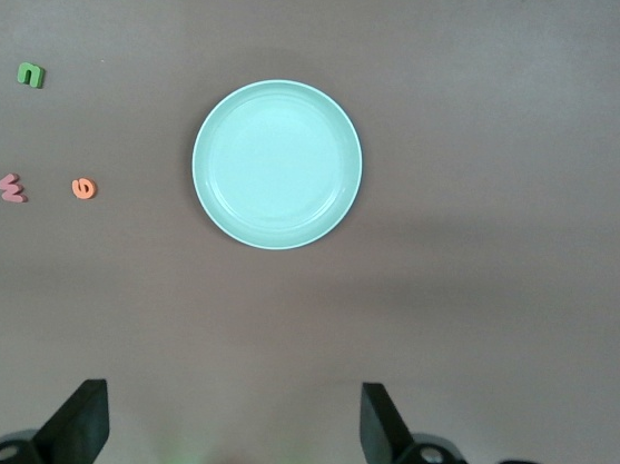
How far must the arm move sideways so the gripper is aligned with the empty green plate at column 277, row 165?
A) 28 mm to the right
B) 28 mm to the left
A
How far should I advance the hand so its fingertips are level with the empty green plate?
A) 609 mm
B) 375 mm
B
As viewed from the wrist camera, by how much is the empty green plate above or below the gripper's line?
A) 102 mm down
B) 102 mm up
B
